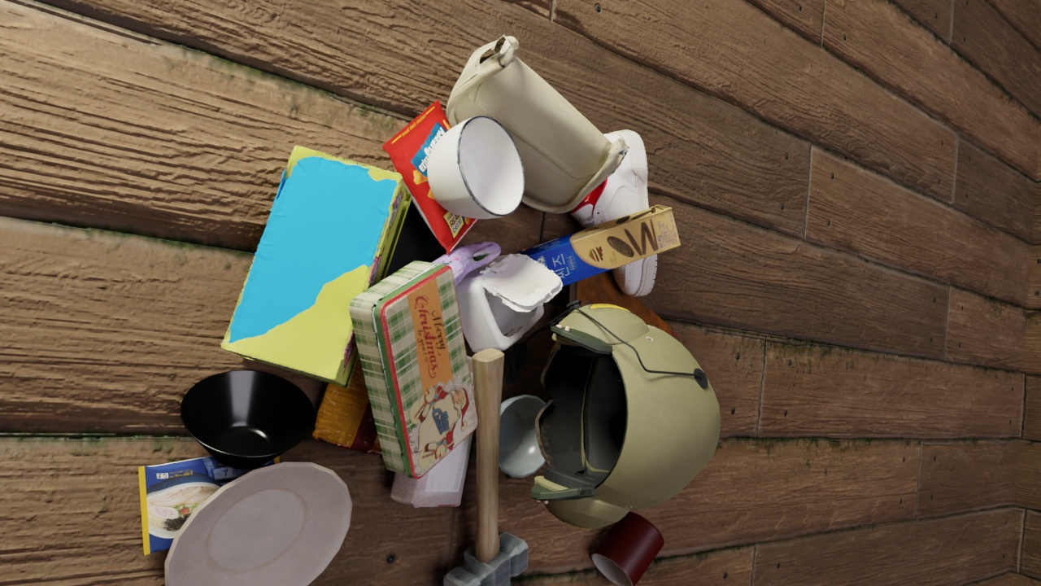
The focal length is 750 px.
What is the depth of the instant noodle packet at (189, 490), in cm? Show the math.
Endpoints: (138, 471), (247, 471)
Real span ≈ 10.9 cm
Span in the image = 247 − 138 = 109 px
Distance from the camera = focal length × real span / span in the image = 750 × 10.9 / 109 = 75.0 cm
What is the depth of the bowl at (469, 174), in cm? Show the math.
Endpoints: (475, 116), (475, 219)
Real span ≈ 11.6 cm
Span in the image = 219 − 116 = 103 px
Distance from the camera = focal length × real span / span in the image = 750 × 11.6 / 103 = 84.5 cm
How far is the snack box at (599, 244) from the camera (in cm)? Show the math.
Endpoints: (530, 258), (672, 211)
Real span ≈ 19.8 cm
Span in the image = √((672 − 530)² + (258 − 211)²) = 150 px
Distance from the camera = focal length × real span / span in the image = 750 × 19.8 / 150 = 99.0 cm
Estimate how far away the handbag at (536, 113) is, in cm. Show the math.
Endpoints: (467, 60), (598, 186)
Real span ≈ 22.0 cm
Span in the image = √((598 − 467)² + (186 − 60)²) = 182 px
Distance from the camera = focal length × real span / span in the image = 750 × 22.0 / 182 = 90.7 cm
